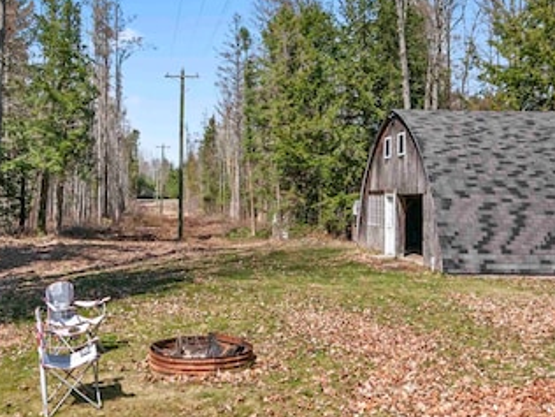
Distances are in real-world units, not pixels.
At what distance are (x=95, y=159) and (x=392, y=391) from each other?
33.2 metres

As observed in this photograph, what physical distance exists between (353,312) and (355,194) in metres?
17.4

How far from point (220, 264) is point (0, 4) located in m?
9.59

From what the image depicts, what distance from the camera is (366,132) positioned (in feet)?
98.8

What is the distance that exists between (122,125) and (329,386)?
43416 mm

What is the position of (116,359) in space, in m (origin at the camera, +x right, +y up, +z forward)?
(-2.19, -2.05, 8.89)

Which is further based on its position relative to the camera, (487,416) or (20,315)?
(20,315)

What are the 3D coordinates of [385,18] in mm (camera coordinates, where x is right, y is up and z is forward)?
(5245, 9263, 31545)

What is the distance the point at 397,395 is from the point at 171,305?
628cm

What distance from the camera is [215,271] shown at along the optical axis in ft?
59.6

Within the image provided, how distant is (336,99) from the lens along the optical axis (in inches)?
1168

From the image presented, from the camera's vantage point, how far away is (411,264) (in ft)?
62.3

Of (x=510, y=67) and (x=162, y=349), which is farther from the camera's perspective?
(x=510, y=67)

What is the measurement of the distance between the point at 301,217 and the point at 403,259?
438 inches

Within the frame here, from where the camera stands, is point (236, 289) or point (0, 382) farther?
point (236, 289)

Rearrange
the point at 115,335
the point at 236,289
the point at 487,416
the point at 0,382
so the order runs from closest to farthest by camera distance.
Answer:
the point at 487,416
the point at 0,382
the point at 115,335
the point at 236,289

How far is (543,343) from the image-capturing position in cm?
957

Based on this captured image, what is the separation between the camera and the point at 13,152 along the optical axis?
31.6m

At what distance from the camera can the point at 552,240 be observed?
17.2m

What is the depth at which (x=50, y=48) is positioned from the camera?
2900 centimetres

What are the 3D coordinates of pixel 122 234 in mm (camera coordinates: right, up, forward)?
(-7560, -1258, 31436)

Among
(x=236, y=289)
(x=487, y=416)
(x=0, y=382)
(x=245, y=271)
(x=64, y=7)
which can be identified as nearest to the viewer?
(x=487, y=416)

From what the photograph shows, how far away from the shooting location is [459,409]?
6905 millimetres
